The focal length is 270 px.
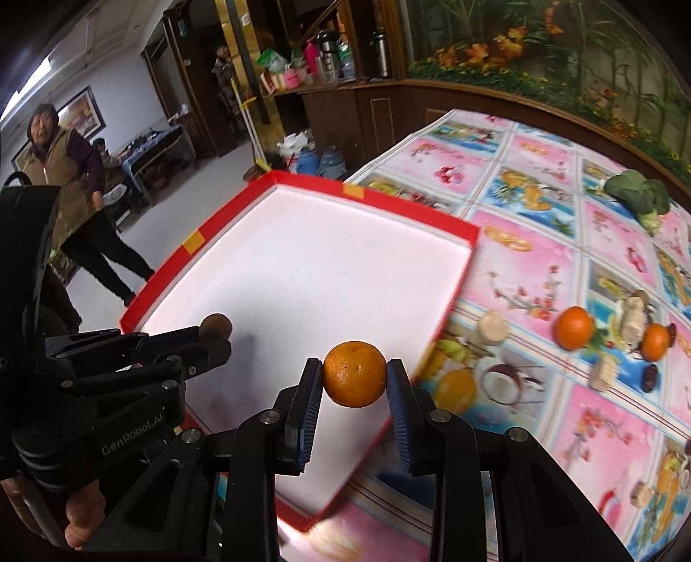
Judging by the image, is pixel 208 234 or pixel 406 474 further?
pixel 208 234

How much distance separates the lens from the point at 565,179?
11.62 inches

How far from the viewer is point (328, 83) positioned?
118.7 cm

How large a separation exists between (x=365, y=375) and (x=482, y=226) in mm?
220

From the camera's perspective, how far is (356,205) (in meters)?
0.27

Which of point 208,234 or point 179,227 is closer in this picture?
point 208,234

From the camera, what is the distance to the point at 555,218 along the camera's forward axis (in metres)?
0.24

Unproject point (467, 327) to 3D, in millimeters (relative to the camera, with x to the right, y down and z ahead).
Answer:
(89, 23, 189)

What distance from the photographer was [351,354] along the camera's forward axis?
119 millimetres

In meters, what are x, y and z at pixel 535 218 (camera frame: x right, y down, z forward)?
(0.216, -0.093, 0.249)

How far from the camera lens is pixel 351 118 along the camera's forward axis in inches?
48.31

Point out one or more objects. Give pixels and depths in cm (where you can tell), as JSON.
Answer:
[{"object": "patterned tablecloth", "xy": [605, 437]}, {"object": "orange", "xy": [354, 379], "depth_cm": 11.3}, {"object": "green leafy vegetable", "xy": [639, 195]}, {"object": "person", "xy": [65, 182]}, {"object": "brown fruit", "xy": [216, 324], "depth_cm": 16.4}]

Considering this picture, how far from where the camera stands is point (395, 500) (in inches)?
4.97

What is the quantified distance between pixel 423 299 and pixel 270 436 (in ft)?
0.54

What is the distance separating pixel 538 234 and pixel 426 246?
137mm

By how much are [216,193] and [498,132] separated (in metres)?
2.41

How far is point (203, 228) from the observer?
0.26 m

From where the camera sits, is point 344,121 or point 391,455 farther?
point 344,121
